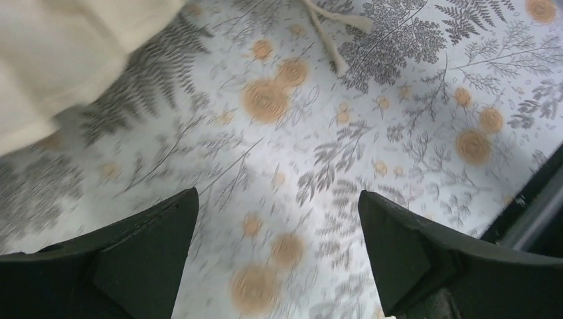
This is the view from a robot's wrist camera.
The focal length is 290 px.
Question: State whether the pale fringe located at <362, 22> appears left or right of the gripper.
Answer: right

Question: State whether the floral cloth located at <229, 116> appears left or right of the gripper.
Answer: left

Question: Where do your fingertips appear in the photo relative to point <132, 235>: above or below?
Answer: above

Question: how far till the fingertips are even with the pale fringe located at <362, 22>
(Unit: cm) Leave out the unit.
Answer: 23.6

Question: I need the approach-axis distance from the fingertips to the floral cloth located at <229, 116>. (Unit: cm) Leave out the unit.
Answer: 12.5

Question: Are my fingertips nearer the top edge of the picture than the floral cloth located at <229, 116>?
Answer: no

